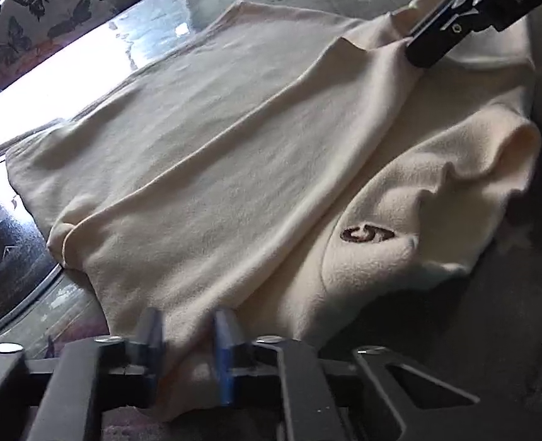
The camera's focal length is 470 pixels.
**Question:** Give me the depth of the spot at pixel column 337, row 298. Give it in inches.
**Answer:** 6 in

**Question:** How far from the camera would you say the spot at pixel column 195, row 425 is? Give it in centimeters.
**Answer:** 15 cm

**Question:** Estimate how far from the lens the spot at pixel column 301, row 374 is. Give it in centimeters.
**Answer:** 9 cm

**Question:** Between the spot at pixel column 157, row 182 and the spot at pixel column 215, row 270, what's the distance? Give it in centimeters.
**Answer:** 8 cm

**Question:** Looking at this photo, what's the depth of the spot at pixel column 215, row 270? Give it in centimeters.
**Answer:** 19 cm

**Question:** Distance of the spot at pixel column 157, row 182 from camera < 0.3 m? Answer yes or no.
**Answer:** Yes

